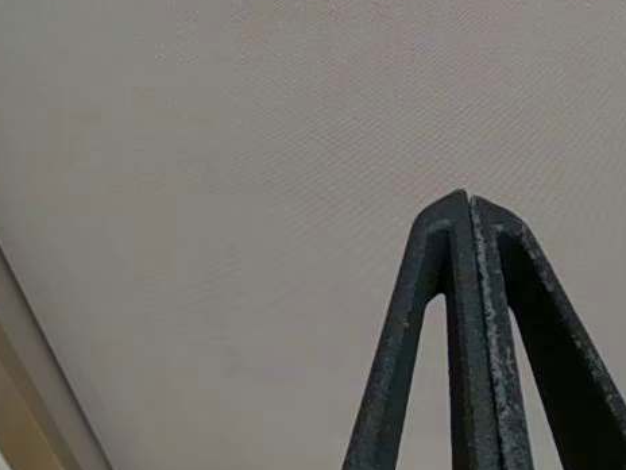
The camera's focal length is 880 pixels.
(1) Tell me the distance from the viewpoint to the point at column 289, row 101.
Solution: I'd say 421 millimetres.
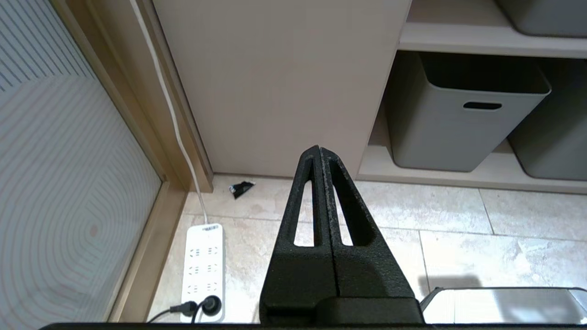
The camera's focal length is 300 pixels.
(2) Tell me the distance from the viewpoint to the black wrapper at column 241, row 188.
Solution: I'd say 829 millimetres.
